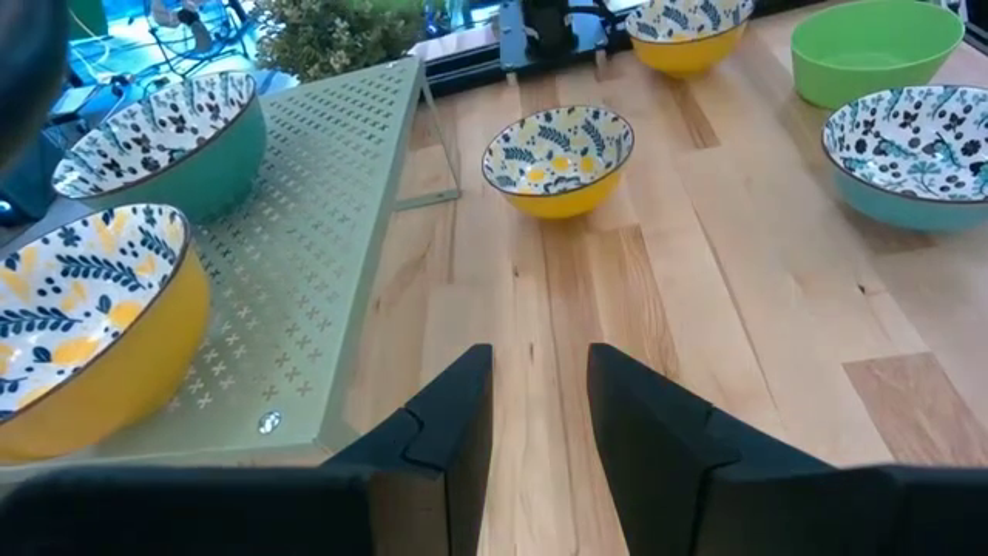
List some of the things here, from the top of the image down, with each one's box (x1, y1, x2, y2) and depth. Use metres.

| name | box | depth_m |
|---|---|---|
| green plastic bowl | [792, 0, 965, 110] | 0.463 |
| yellow patterned bowl | [625, 0, 753, 79] | 0.474 |
| green potted plant | [252, 0, 425, 82] | 0.468 |
| teal patterned bowl | [52, 73, 266, 222] | 0.333 |
| teal patterned bowl | [823, 85, 988, 232] | 0.350 |
| yellow patterned bowl | [482, 107, 634, 219] | 0.449 |
| yellow patterned bowl | [0, 204, 208, 462] | 0.233 |

